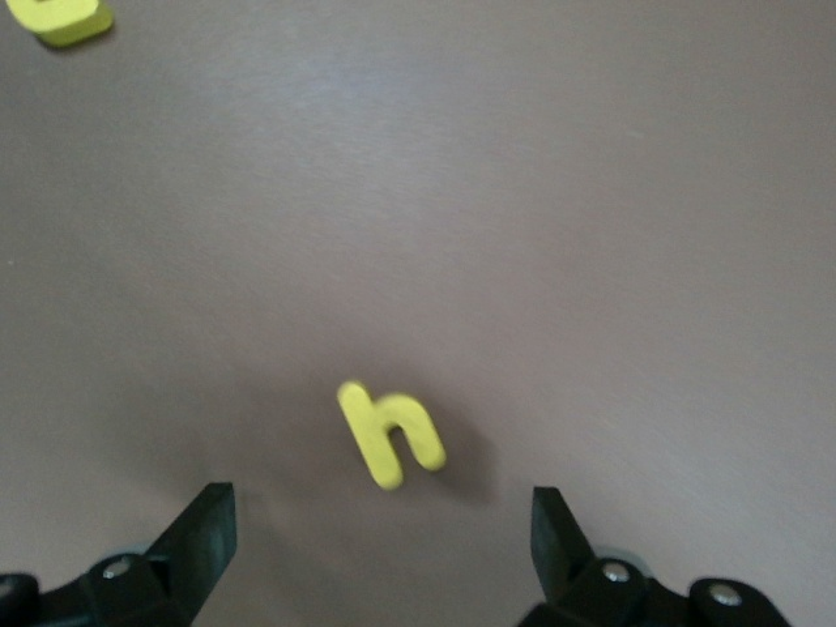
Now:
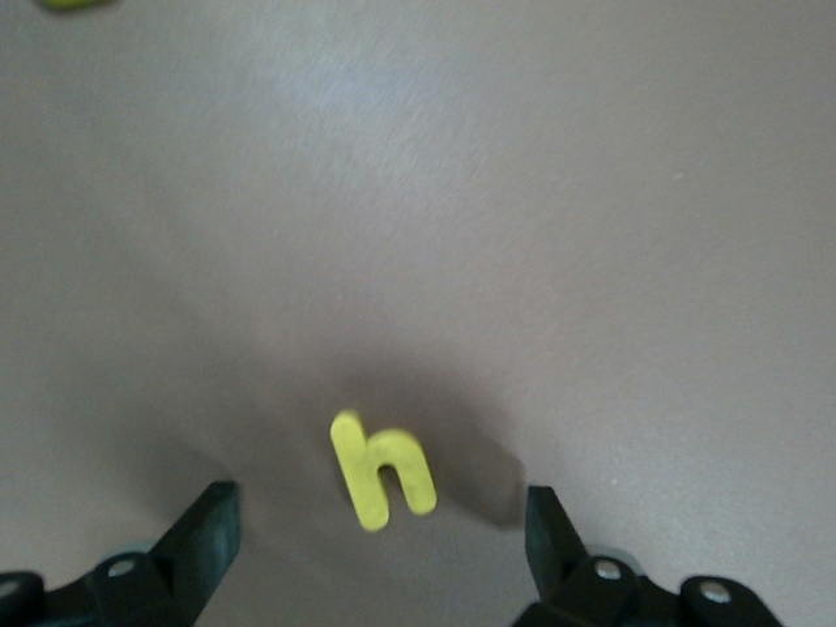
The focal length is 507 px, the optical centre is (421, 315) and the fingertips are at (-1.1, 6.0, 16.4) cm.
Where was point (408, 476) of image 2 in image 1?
[415, 434]
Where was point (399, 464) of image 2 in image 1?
[406, 424]
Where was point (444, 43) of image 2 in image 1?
[408, 40]
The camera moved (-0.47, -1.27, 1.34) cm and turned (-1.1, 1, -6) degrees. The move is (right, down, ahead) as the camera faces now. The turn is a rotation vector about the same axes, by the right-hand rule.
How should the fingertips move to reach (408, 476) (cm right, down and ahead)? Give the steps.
In image 1: (415, 434)
Lens distortion: small
With the camera's turn undone = (415, 434) rotated by (1.1, -1, 6) degrees = (394, 422)
Shift in y = 422 - 476 = -54 px
Pixels from centre = 422 - 315 = 107 px
Depth = (focal length · move down - pixels from centre · move ahead) / shift = (507 · (-1.27) - 107 · 1.34) / (-54) = (-643.89 - 143.38) / (-54) = -787.27 / (-54) = 14.6 cm
Right of the camera = (x - centre x) · depth / focal length = (408 - 421) · 14.6 / 507 = -0.4 cm
Down from the camera = (y - centre y) · depth / focal length = (476 - 315) · 14.6 / 507 = 4.6 cm
Offset = (right, down, depth) - fingertips = (-0.4, 4.6, 14.6) - (-1.1, 6.0, 16.4) = (0.7, -1.4, -1.8) cm
Between the fingers? maybe
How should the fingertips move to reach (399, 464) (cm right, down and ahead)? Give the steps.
In image 1: (406, 424)
Lens distortion: small
With the camera's turn undone = (406, 424) rotated by (1.1, -1, 6) degrees = (386, 411)
Shift in y = 411 - 464 = -53 px
Pixels from centre = 411 - 315 = 96 px
Depth = (focal length · move down - pixels from centre · move ahead) / shift = (507 · (-1.27) - 96 · 1.34) / (-53) = (-643.89 - 128.64) / (-53) = -772.53 / (-53) = 14.6 cm
Right of the camera = (x - centre x) · depth / focal length = (399 - 421) · 14.6 / 507 = -0.6 cm
Down from the camera = (y - centre y) · depth / focal length = (464 - 315) · 14.6 / 507 = 4.3 cm
Offset = (right, down, depth) - fingertips = (-0.6, 4.3, 14.6) - (-1.1, 6.0, 16.4) = (0.5, -1.7, -1.8) cm
Between the fingers? no
